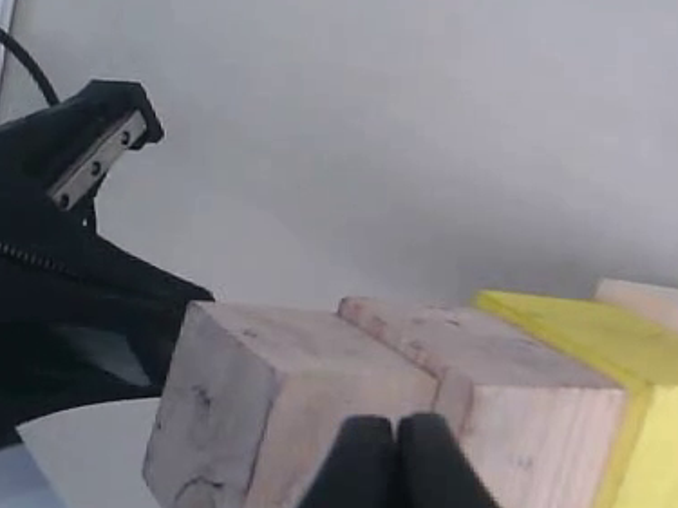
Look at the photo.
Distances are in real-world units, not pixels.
I'd like to know the distance between point <302, 250> and point <586, 297>.
Answer:
around 22 cm
If I'm looking through this camera, how far away is point <65, 418>?
Answer:
around 82 cm
Depth to point <561, 458>, please.
Answer:
around 20 cm
